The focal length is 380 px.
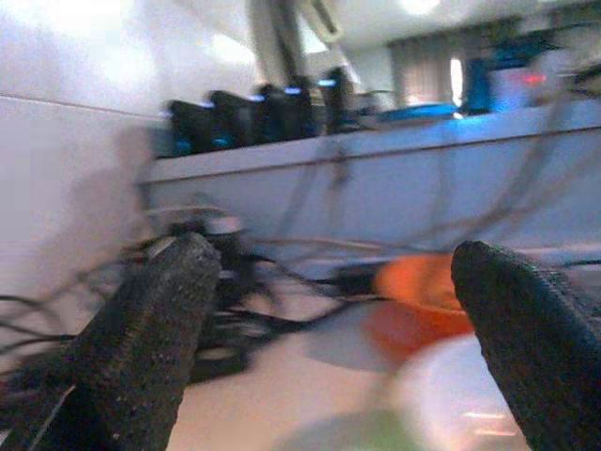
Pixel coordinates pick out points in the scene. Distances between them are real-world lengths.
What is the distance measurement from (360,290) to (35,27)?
0.572 metres

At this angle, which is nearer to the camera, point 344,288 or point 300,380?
point 300,380

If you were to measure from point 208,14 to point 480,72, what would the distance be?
73.2 centimetres

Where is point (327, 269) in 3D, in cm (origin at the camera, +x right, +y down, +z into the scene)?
(3.7, 6.8, 58.8)

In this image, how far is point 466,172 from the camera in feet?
1.697

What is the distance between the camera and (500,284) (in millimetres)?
80

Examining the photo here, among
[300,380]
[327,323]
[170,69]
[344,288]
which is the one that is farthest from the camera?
[170,69]

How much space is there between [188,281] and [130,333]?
0.022m

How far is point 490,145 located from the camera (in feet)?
1.654

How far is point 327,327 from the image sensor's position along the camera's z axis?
1.486 ft

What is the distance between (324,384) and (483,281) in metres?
0.290

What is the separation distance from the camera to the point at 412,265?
0.464m

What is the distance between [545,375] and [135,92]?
0.768m

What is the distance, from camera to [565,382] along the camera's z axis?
6.2 cm

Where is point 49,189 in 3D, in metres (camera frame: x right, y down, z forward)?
(-0.347, -0.049, 0.516)

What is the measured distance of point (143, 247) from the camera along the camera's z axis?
0.549 m

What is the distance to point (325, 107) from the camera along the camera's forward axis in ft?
2.032

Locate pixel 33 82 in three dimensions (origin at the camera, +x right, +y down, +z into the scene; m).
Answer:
(-0.363, -0.192, 0.507)

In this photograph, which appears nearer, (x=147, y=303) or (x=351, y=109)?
(x=147, y=303)

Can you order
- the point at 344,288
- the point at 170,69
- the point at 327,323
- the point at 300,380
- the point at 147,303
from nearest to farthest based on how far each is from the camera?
the point at 147,303 < the point at 300,380 < the point at 327,323 < the point at 344,288 < the point at 170,69

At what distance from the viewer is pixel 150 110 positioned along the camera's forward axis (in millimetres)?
732

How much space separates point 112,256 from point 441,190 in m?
0.506

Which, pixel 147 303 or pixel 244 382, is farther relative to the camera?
pixel 244 382
